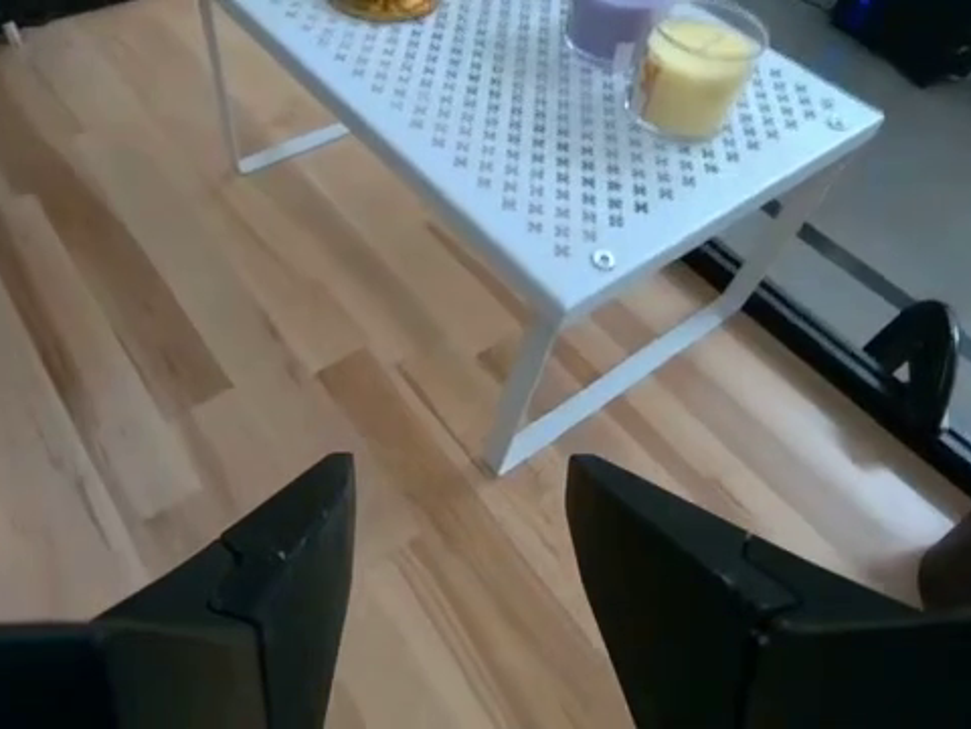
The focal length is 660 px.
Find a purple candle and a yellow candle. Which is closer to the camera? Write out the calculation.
Purple candle: pixel (615, 29), depth ~ 32.4 cm
Yellow candle: pixel (702, 53), depth ~ 27.5 cm
Depths: 27.5 < 32.4
Answer: yellow candle
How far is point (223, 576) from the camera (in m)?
0.07
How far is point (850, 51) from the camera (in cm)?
230.6
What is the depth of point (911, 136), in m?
2.06
